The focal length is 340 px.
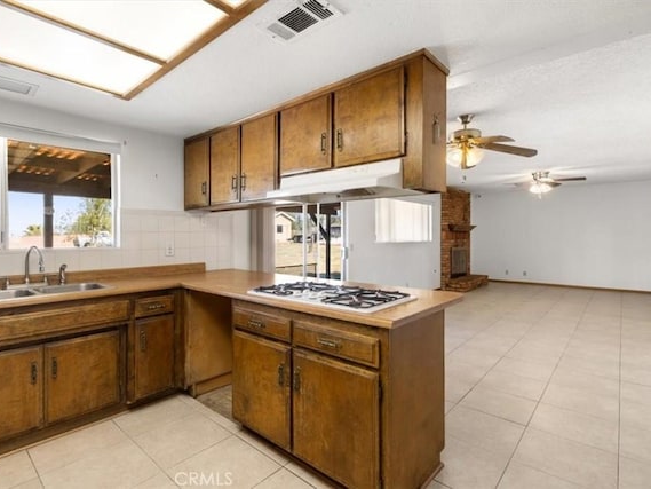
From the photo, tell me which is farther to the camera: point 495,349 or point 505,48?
point 495,349

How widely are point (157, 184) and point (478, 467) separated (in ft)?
10.8

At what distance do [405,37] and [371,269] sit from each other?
4.23 meters

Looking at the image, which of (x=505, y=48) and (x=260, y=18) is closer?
(x=260, y=18)

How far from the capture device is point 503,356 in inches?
146

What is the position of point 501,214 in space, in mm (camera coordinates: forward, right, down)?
(9126, 4570, -775)

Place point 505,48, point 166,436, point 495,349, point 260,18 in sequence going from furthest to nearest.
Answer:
point 495,349, point 166,436, point 505,48, point 260,18

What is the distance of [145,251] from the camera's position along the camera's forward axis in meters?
3.11

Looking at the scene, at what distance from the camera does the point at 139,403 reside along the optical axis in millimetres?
2492

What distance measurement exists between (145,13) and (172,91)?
82cm

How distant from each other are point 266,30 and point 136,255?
2.30 metres

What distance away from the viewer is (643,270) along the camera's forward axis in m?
7.61

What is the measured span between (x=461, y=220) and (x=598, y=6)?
25.7 feet

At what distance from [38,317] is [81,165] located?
144 centimetres

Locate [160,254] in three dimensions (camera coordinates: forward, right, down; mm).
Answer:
(3202, -1568, 98)

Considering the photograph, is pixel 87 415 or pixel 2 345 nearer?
pixel 2 345

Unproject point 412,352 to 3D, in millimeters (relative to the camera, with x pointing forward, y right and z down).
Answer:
(1658, 413, 514)

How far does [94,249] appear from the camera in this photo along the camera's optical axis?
278cm

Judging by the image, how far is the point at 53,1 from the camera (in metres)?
1.42

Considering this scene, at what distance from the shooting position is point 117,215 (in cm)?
296

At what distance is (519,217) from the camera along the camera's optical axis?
887cm

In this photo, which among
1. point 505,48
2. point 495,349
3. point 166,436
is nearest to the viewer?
point 505,48

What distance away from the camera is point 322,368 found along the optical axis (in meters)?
1.71
